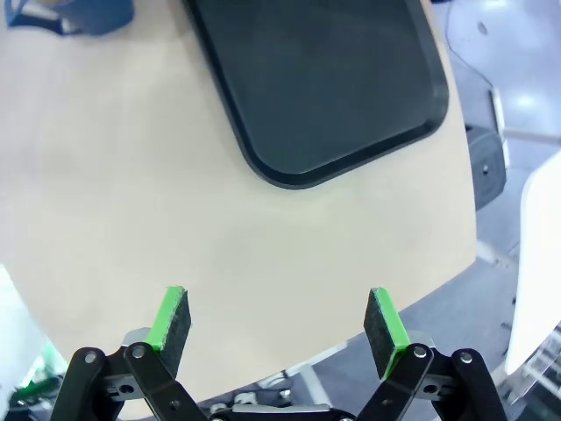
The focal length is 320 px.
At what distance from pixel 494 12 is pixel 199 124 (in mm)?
2020

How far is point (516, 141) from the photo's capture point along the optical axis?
5.076 ft

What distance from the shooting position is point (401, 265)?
1.325ft

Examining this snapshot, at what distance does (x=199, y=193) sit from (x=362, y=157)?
175 mm

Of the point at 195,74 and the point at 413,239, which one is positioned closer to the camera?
the point at 195,74

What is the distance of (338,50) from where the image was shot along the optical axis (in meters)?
0.297

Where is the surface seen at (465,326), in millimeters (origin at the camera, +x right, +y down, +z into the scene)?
(1287, 755, 1869)

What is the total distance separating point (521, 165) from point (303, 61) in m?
2.040

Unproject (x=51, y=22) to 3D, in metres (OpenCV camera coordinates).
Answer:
(-0.208, -0.178, 0.190)

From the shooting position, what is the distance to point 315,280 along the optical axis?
371 millimetres

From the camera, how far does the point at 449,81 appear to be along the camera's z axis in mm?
348

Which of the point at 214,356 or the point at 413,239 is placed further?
the point at 413,239

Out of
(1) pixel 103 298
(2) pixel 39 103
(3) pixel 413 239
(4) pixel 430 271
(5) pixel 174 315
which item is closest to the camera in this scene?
(5) pixel 174 315

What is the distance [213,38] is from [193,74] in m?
0.040

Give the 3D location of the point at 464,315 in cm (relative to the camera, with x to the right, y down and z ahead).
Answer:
(123.5, 65.2, 182.4)

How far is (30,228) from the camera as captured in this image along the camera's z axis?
10.27 inches

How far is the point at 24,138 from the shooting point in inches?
9.28

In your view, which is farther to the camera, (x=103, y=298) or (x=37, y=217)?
(x=103, y=298)

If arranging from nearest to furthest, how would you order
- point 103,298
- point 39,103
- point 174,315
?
point 174,315
point 39,103
point 103,298

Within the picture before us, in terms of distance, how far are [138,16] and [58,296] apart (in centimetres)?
30.9

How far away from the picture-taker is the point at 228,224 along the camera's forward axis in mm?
322

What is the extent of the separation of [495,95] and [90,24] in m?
1.883

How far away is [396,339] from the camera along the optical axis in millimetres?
110
